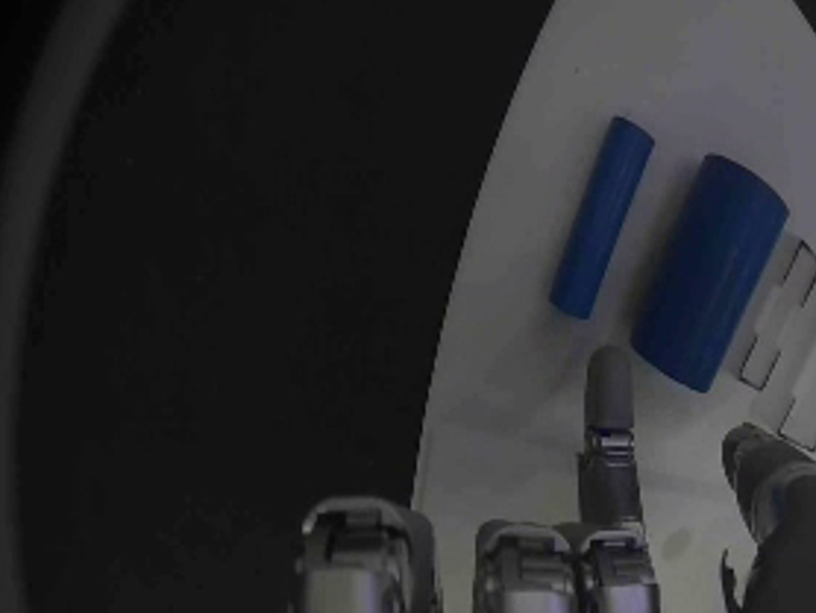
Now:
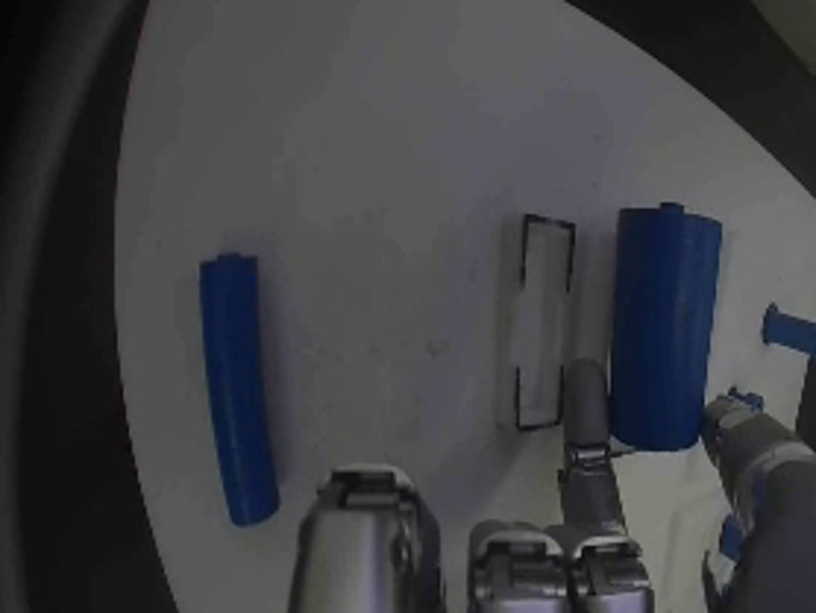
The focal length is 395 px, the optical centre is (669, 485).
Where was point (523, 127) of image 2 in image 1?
[806, 171]
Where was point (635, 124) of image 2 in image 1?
out of view
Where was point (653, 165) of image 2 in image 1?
out of view
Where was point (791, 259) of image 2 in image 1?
out of view
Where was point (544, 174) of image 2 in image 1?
[806, 211]
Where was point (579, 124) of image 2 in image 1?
out of view
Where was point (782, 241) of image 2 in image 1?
out of view
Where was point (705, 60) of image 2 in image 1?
out of view
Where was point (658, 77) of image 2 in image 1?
out of view
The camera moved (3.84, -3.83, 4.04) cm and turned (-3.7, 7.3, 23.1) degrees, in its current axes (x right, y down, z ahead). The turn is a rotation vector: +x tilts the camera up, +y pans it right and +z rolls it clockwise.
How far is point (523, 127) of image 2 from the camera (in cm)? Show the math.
Same point in image 1: (806, 171)
Lens distortion: too large to triangulate
Depth by eye ≈ 10.2 cm
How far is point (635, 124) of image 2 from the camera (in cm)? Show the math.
Same point in image 1: out of view, so can't triangulate
Depth by eye ≈ 13.0 cm
